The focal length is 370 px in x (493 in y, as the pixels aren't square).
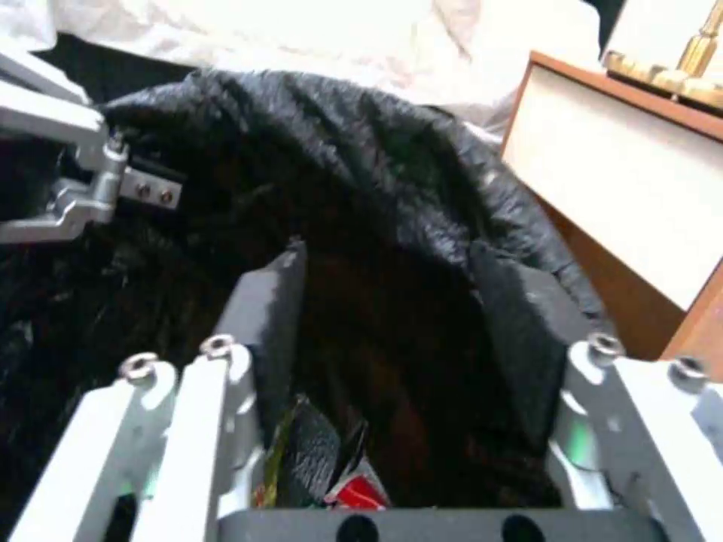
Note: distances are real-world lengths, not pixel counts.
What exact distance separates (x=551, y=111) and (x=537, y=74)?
0.066 metres

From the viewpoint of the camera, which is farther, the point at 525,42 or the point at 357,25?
the point at 525,42

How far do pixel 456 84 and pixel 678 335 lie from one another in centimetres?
42.2

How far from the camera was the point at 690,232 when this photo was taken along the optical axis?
457mm

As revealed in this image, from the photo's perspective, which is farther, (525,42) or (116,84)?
(525,42)

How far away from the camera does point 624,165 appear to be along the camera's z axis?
1.720 ft

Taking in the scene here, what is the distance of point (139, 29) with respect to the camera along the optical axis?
47.7 cm

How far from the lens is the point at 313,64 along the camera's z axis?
576 mm

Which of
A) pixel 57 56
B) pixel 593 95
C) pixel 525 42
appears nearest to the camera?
pixel 57 56

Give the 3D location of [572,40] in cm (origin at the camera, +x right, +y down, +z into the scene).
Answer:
(47.5, -38.6, 82.3)

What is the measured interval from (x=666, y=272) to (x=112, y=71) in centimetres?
78.3

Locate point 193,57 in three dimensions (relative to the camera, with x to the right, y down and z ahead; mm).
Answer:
(-239, -225, 519)

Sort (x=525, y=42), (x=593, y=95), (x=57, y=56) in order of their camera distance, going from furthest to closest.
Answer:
1. (x=525, y=42)
2. (x=593, y=95)
3. (x=57, y=56)

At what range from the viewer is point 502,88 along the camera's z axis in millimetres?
745

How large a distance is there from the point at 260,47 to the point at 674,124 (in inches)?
22.22

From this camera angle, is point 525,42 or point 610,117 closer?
point 610,117

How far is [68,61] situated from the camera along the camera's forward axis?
0.495m

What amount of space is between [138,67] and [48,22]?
0.335 ft

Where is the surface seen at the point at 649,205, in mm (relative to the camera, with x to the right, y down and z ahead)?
(391, -64, 497)

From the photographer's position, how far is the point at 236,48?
52.5cm

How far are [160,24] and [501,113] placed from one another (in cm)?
62.8

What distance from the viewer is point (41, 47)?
433 millimetres

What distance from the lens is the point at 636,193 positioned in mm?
511
